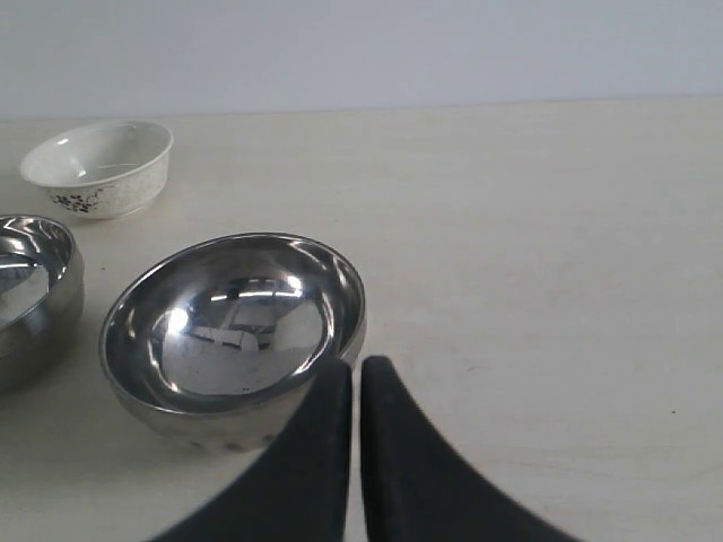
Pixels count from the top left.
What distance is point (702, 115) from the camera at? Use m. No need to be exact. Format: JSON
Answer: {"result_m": 0.61}
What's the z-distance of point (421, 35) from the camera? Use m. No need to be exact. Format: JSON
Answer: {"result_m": 0.62}
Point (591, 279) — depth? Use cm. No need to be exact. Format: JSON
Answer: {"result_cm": 40}
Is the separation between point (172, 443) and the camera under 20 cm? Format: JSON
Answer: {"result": false}
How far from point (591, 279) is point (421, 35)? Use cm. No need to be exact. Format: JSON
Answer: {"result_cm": 35}
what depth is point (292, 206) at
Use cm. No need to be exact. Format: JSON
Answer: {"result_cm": 50}
